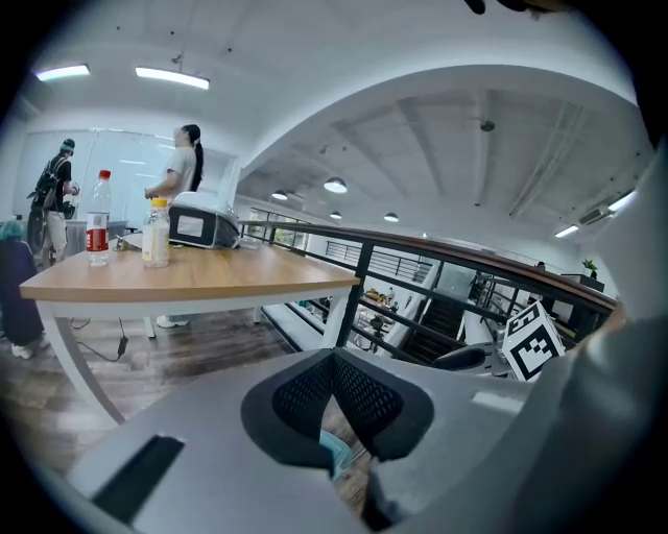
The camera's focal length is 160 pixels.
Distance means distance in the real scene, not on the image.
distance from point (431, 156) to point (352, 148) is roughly 2.0 m
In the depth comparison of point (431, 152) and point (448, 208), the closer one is point (431, 152).
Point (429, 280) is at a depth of 4.2 m.
